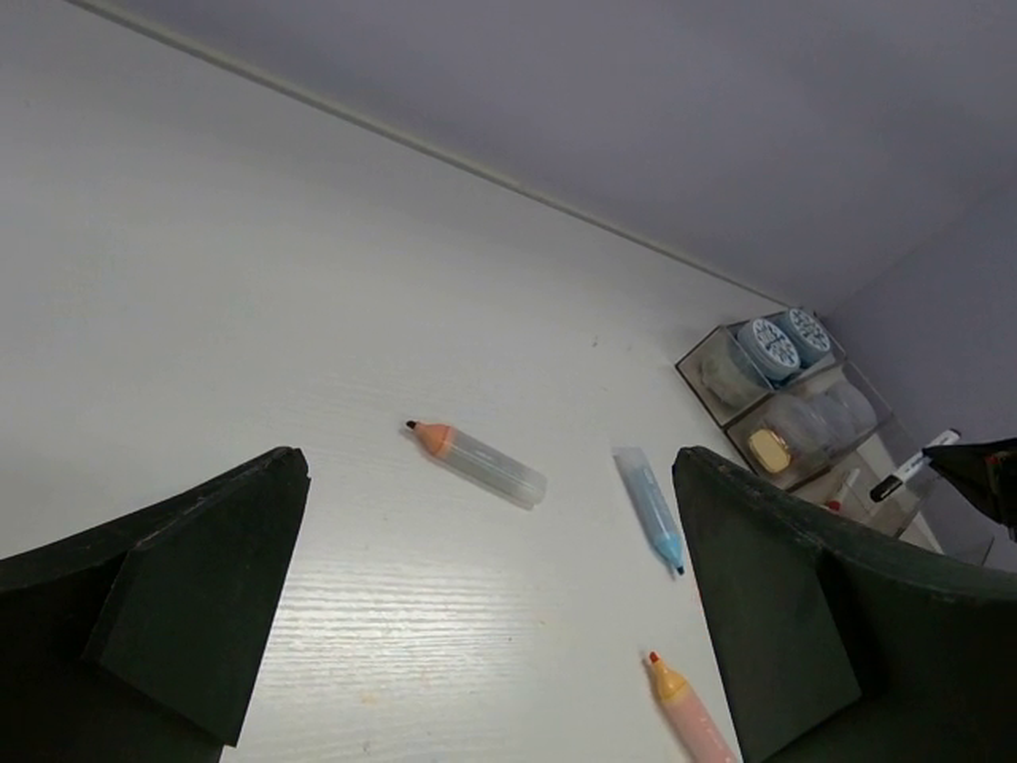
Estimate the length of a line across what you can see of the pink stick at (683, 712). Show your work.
Real size ≈ 2.4 cm
Edges: (667, 722), (701, 702)
Size in pixels = sqrt((701 - 667)^2 + (722 - 702)^2) = 39 px
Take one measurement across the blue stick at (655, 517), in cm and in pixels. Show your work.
Real size ≈ 10.4 cm
Edges: (623, 447), (681, 575)
Size in pixels = sqrt((681 - 623)^2 + (575 - 447)^2) = 141 px
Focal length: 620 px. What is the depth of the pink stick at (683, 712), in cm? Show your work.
Depth = focal length * real size / size in pixels = 620 * 2.4 / 39 = 38.2 cm
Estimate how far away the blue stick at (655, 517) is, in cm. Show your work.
Depth = focal length * real size / size in pixels = 620 * 10.4 / 141 = 45.7 cm
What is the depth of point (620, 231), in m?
0.76
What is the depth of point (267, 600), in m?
0.13
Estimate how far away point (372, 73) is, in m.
0.58
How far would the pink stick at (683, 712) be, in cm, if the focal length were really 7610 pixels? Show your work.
Depth = focal length * real size / size in pixels = 7610 * 2.4 / 39 = 468.3 cm
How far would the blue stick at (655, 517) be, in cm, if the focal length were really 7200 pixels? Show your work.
Depth = focal length * real size / size in pixels = 7200 * 10.4 / 141 = 531.1 cm
